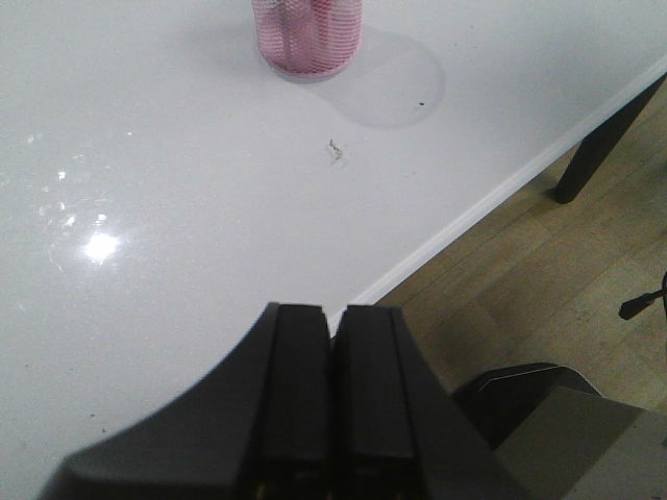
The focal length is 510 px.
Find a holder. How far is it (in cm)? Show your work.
Location: (307, 35)
Edges: (257, 39), (360, 39)
Apparent size = 360 - 257 = 103 px
Actual size: about 7.6 cm
Distance = focal length * actual size / apparent size = 510 * 7.6 / 103 = 37.6 cm
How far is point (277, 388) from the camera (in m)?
0.09
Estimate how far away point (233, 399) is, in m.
0.08
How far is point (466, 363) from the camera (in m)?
1.03
